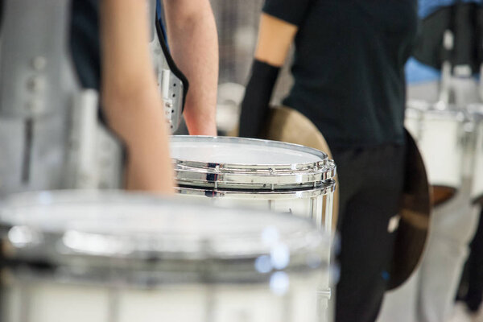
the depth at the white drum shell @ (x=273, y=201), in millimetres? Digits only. 2010
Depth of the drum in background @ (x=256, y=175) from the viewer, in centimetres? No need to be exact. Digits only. 199
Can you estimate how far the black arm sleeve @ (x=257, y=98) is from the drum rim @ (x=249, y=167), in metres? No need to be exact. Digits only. 0.66
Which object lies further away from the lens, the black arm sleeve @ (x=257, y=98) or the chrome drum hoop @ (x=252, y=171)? black arm sleeve
